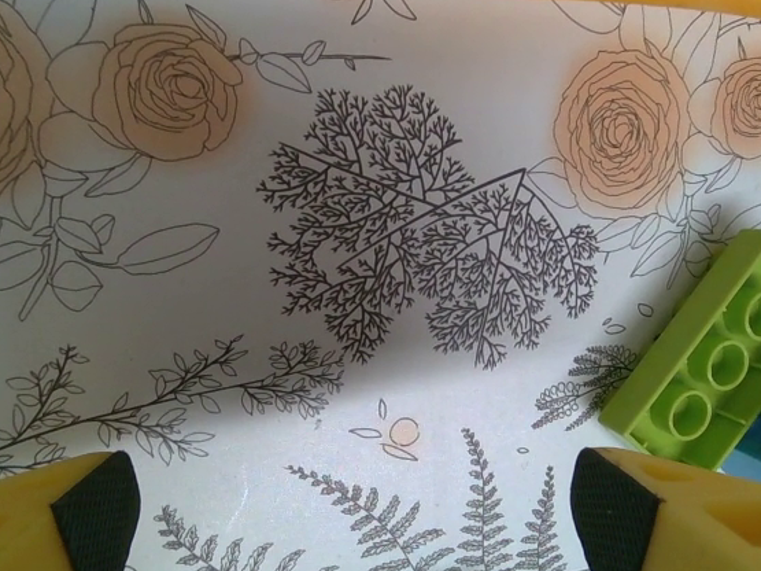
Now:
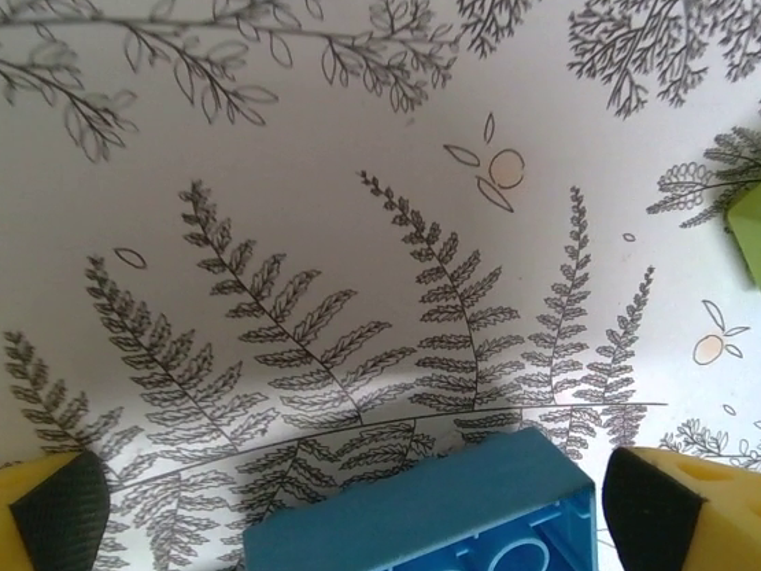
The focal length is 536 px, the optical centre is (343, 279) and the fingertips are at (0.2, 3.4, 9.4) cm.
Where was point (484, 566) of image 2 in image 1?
out of view
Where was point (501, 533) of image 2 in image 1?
out of view
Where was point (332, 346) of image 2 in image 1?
out of view
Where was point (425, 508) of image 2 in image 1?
out of view
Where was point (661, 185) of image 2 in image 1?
[539, 406]
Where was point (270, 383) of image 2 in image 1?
out of view
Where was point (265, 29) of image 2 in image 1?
[195, 394]
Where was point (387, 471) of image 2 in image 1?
out of view
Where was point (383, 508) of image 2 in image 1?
out of view
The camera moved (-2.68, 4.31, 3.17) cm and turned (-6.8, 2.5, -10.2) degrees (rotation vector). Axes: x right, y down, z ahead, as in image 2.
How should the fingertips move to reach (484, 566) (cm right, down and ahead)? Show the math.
Match in image 1: out of view, so can't triangulate
Depth: about 10.0 cm
Right of the camera = (x - centre x) * depth / focal length = (484 - 343) * 10.0 / 536 = 2.6 cm
Down from the camera = (y - centre y) * depth / focal length = (566 - 279) * 10.0 / 536 = 5.4 cm
From the fingertips = (right, down, depth) - fingertips = (2.6, 5.4, 10.0) - (0.2, 3.4, 9.4) = (2.4, 2.0, 0.6) cm
Between the fingers? no
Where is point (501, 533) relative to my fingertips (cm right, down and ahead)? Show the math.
Match in image 1: out of view, so can't triangulate
Depth: about 10.0 cm
Right of the camera = (x - centre x) * depth / focal length = (501 - 343) * 10.0 / 536 = 2.9 cm
Down from the camera = (y - centre y) * depth / focal length = (533 - 279) * 10.0 / 536 = 4.7 cm
From the fingertips = (right, down, depth) - fingertips = (2.9, 4.7, 10.0) - (0.2, 3.4, 9.4) = (2.7, 1.3, 0.6) cm
Between the fingers? maybe
